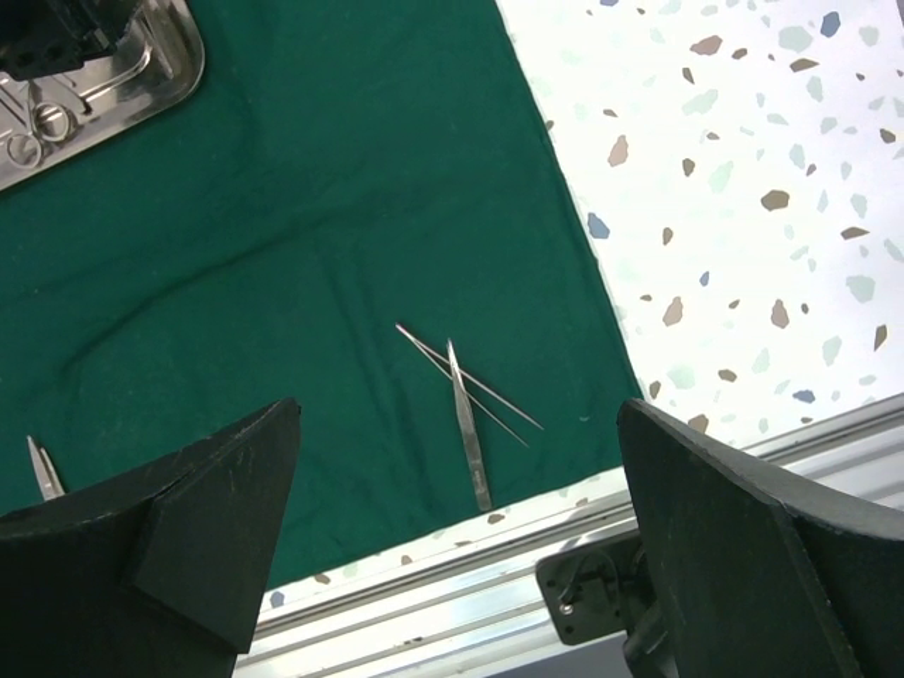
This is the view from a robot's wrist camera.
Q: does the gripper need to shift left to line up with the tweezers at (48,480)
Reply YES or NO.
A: YES
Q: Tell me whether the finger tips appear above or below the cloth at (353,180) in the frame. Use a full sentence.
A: In the frame, the finger tips are below the cloth at (353,180).
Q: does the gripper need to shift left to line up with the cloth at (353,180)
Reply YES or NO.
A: YES
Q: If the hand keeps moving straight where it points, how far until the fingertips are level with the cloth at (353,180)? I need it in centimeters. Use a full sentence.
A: In the pointing direction, the distance still to close between the jaws and the cloth at (353,180) is 26.2 cm.
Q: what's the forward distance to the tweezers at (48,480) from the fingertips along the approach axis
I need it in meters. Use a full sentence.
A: The forward distance from the fingertips along the gripper's pointing direction to the tweezers at (48,480) is 0.116 m.
